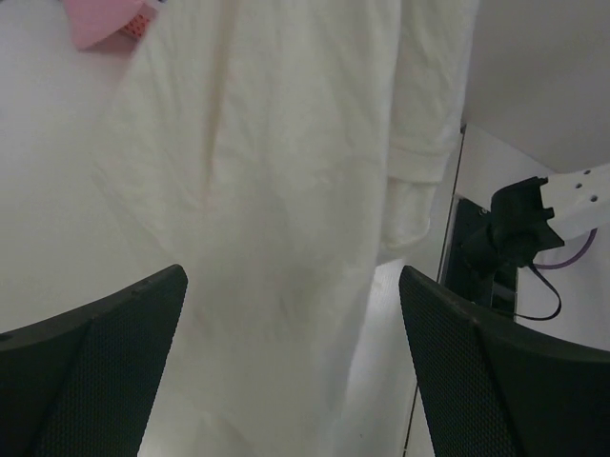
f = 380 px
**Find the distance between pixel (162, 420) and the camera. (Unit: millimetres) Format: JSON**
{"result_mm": 343}

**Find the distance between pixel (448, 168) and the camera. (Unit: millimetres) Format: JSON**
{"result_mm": 629}

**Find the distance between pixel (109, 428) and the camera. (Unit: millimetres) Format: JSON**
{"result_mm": 95}

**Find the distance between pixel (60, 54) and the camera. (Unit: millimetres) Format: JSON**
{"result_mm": 485}

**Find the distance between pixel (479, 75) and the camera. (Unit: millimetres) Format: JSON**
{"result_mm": 631}

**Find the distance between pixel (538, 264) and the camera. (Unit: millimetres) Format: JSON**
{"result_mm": 591}

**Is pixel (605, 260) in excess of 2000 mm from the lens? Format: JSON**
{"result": false}

